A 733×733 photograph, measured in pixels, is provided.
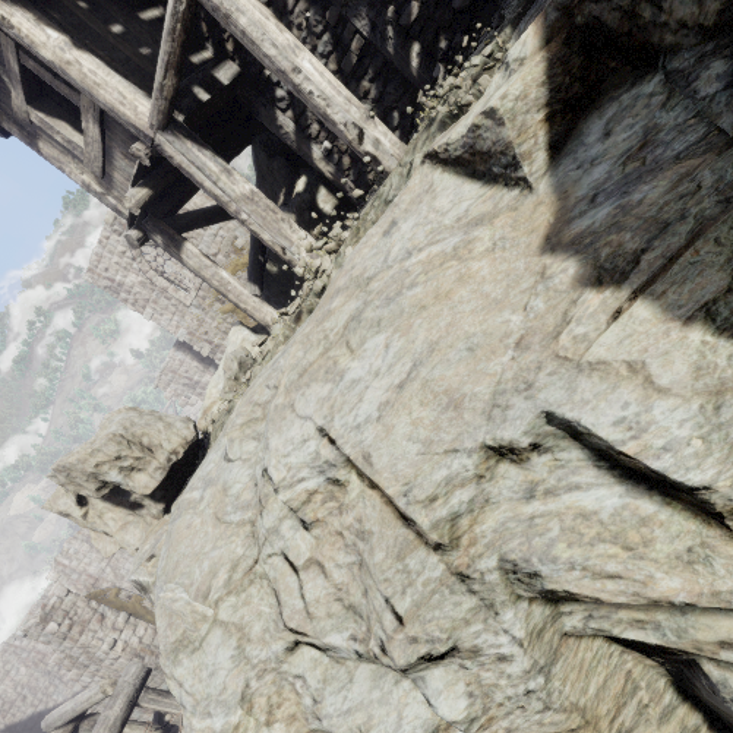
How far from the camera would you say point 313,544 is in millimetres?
4252

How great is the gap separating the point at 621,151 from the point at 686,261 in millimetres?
1009

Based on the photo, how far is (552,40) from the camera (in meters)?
3.42

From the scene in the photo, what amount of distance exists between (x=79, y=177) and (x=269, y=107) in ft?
11.7

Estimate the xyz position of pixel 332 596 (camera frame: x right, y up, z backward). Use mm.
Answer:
(-294, -2022, -3997)

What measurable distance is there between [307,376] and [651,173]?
303 cm

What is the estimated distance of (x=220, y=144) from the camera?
1049 cm

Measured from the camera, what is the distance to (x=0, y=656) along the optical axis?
28.7 meters

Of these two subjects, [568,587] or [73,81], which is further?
[73,81]

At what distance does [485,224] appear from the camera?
3.66 metres

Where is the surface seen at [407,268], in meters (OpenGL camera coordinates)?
(0.35, 0.81, -3.98)

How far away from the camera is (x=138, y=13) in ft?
25.4

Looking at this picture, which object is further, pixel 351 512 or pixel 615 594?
pixel 351 512

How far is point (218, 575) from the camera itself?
16.9 feet

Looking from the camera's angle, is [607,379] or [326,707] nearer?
[607,379]

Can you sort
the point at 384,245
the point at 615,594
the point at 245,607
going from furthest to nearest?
1. the point at 245,607
2. the point at 384,245
3. the point at 615,594

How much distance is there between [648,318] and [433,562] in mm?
2019

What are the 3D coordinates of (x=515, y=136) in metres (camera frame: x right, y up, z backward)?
(1.05, 1.61, -3.37)

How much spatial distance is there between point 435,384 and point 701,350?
5.06 feet

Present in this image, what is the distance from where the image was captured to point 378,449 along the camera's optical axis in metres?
3.45

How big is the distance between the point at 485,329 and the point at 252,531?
11.6 feet

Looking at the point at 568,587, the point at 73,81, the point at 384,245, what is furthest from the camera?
the point at 73,81

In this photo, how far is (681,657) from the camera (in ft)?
9.05
